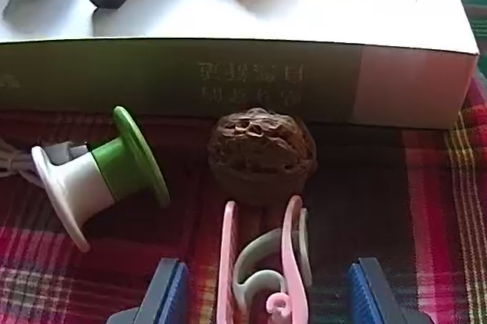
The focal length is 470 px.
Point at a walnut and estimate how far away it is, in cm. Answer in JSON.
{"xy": [260, 155], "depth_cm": 12.7}
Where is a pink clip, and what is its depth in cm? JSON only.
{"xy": [235, 287], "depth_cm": 11.6}
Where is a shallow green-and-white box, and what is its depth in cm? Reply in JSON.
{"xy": [380, 47], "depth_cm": 13.4}
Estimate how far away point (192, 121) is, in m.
0.165
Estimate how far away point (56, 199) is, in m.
0.112
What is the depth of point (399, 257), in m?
0.131
